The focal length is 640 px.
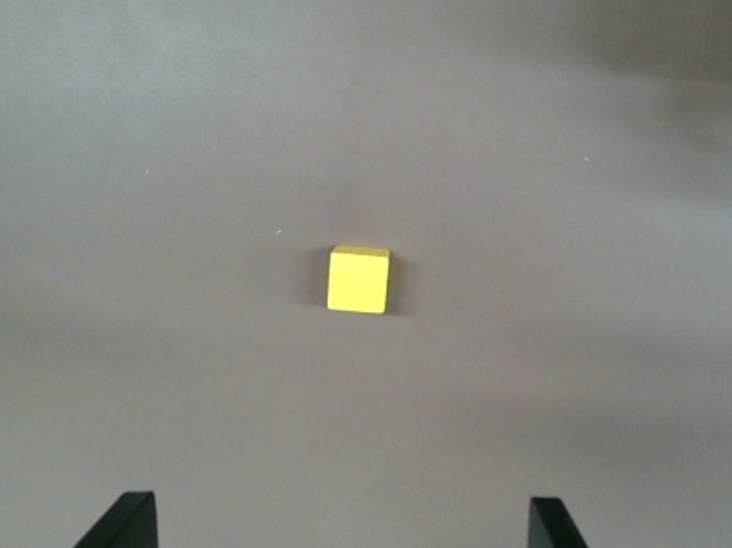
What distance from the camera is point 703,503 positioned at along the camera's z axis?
2.004ft

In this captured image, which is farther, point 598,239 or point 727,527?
point 727,527

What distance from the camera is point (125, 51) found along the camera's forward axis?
564mm

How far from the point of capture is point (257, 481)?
2.089 feet

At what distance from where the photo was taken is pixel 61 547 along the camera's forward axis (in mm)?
666

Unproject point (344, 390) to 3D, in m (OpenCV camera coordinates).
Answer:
(-0.020, 0.112, 0.612)

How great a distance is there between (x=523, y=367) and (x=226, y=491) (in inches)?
12.64

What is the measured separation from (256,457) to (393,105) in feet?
1.194

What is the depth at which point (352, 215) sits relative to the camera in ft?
1.900

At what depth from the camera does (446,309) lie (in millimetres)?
591

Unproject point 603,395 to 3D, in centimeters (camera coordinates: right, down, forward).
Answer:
(22.8, 11.6, 59.6)

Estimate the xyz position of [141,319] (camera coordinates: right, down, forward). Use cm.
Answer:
(-21.3, 4.4, 61.1)

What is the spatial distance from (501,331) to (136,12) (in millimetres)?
432

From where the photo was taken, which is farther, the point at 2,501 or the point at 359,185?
the point at 2,501

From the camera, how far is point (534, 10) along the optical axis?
53.5 cm

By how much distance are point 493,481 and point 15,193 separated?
53.1 centimetres

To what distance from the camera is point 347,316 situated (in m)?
0.598

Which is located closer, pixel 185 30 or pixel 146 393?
pixel 185 30

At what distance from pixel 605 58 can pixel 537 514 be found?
49.1cm

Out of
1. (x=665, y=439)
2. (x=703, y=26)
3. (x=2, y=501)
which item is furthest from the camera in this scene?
(x=2, y=501)

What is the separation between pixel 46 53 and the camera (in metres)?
0.569

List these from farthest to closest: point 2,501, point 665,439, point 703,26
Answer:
point 2,501 > point 665,439 > point 703,26

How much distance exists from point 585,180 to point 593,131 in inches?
1.70
